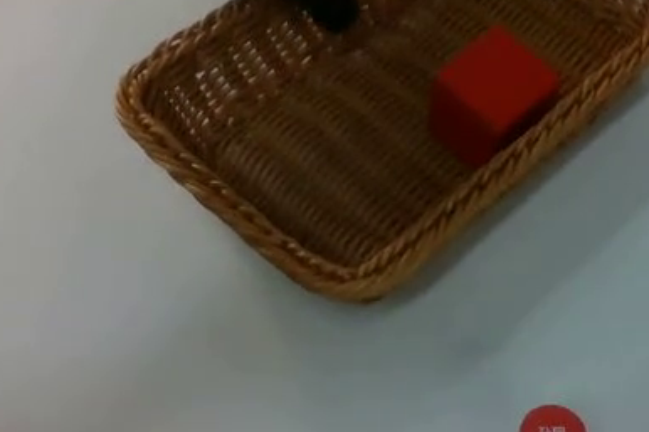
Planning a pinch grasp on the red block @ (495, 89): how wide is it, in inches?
2.7
